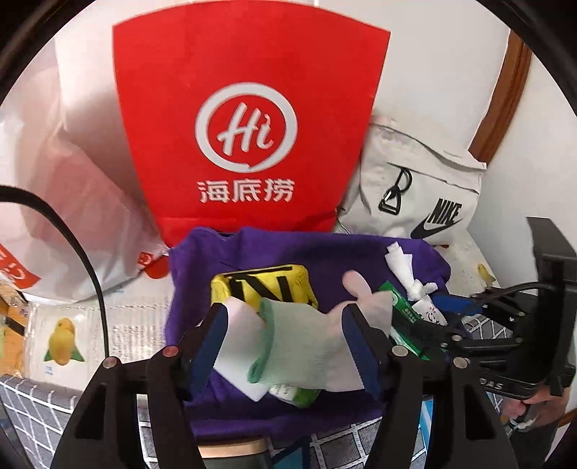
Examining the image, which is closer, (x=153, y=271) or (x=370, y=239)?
(x=153, y=271)

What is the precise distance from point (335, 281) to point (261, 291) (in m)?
0.095

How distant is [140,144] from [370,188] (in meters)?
0.267

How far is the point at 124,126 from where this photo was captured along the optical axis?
0.133m

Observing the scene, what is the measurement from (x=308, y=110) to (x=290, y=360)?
0.195 meters

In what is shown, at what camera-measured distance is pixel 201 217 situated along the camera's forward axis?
23.6cm

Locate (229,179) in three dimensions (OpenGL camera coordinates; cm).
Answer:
(-5.3, 6.8, -20.2)

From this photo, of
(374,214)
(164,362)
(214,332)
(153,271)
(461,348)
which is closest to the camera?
(164,362)

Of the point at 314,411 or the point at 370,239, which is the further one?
the point at 370,239

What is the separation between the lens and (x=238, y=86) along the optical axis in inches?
5.21

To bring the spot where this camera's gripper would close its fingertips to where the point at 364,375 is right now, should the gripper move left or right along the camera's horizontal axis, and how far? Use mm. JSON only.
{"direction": "right", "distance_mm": 33}

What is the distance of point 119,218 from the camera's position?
193 millimetres

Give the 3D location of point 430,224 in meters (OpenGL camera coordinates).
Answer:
(0.222, 0.041, -0.284)

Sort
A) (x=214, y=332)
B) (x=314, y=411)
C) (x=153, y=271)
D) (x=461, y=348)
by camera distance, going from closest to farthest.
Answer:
1. (x=214, y=332)
2. (x=461, y=348)
3. (x=314, y=411)
4. (x=153, y=271)

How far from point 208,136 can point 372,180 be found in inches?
8.07

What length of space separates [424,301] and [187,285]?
289 millimetres

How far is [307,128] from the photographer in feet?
0.563

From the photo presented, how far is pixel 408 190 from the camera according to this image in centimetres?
25.6

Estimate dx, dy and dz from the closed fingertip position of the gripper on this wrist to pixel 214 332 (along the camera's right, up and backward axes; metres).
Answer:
(-0.032, -0.003, 0.038)

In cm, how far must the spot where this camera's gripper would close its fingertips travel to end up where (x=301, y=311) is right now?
4.1

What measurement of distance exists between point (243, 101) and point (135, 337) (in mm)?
255

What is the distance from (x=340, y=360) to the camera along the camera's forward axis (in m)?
0.146

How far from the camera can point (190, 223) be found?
0.790 feet

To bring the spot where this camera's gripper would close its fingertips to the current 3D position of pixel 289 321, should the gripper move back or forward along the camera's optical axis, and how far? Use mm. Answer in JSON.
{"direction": "forward", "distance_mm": 29}

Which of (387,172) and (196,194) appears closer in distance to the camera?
(196,194)

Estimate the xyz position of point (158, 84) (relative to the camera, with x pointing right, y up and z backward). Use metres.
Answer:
(-0.098, 0.128, -0.114)

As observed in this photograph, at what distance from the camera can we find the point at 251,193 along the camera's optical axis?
22.1 centimetres
